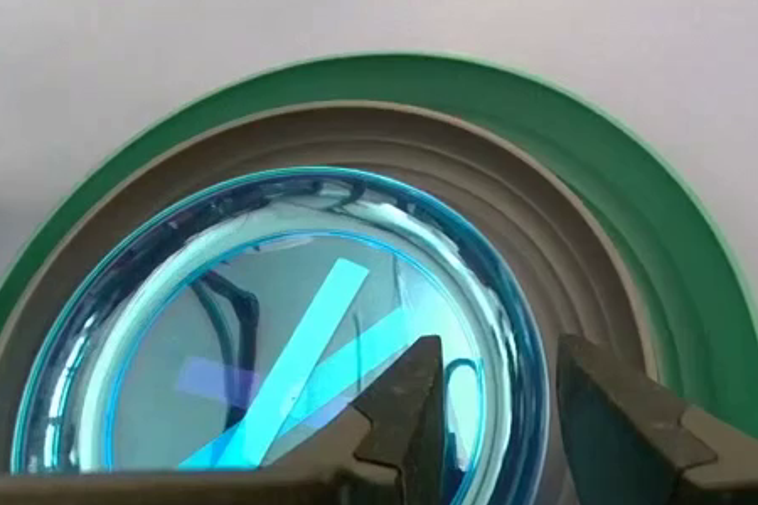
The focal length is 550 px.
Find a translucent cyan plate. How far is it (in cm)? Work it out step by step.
Pixel: (248, 310)
Edges: (75, 295), (547, 406)
Size in pixels = sqrt((547 - 75)**2 + (406 - 295)**2) = 485 px
True size ~ 16.1 cm
Depth = focal length * true size / size in pixels = 550 * 16.1 / 485 = 18.3 cm
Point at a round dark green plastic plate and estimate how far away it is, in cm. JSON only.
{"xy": [701, 315], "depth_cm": 17.9}
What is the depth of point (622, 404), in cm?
7.6
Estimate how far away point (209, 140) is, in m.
0.21
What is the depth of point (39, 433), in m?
0.17
